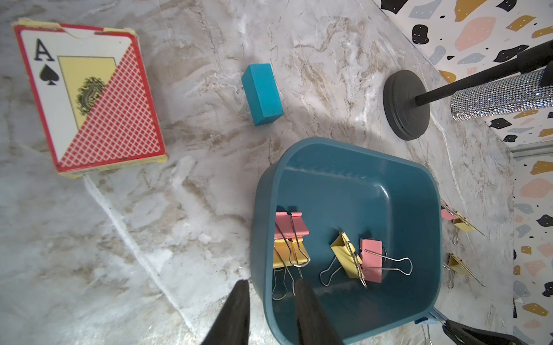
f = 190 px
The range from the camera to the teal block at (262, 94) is 19.3 cm.
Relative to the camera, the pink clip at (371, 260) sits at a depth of 25.3 cm.
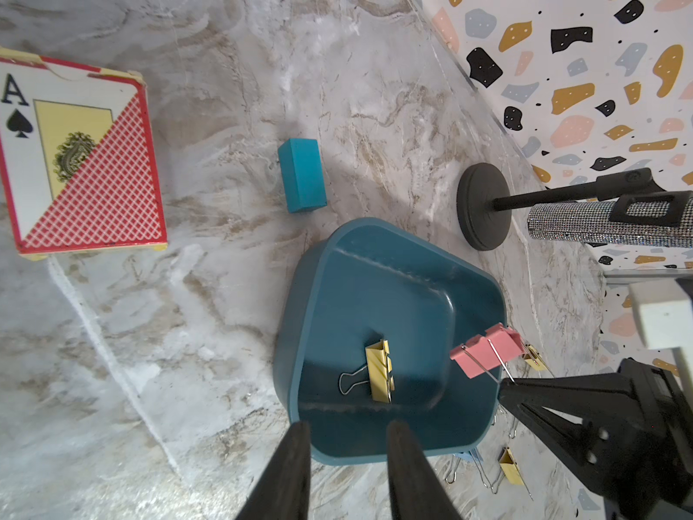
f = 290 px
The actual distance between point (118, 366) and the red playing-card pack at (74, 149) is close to 11.9 cm.
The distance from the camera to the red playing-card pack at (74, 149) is 16.0 cm.
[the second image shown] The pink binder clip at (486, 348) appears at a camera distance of 20.4 cm.
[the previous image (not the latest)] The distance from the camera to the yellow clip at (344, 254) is 23.2 cm.
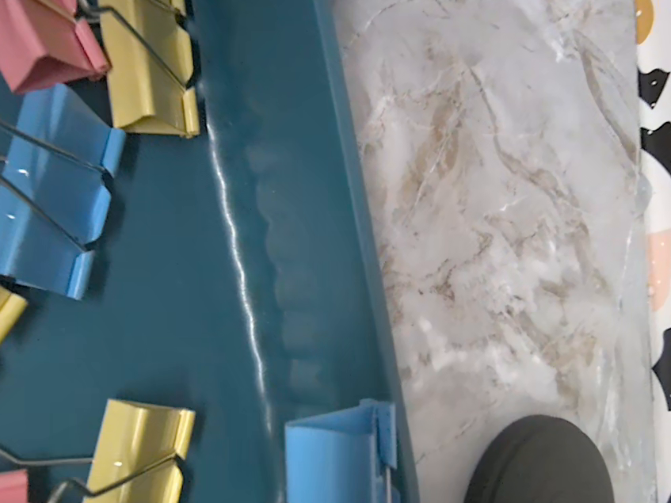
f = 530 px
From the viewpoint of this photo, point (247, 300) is 19.8 cm away.
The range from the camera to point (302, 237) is 17.4 cm.
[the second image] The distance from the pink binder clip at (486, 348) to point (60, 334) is 26.6 cm.
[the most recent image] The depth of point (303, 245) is 17.4 cm.
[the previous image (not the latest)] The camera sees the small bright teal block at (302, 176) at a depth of 23.0 cm.
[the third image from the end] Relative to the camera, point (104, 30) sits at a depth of 14.3 cm.
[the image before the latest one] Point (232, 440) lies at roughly 21.7 cm from the camera.
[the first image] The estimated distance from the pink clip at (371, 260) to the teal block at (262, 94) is 23.4 cm.
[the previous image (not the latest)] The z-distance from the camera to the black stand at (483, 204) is 38.5 cm.
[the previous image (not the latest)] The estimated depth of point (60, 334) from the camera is 16.7 cm.
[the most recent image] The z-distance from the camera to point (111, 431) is 16.3 cm.
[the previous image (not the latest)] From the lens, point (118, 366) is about 18.1 cm away.
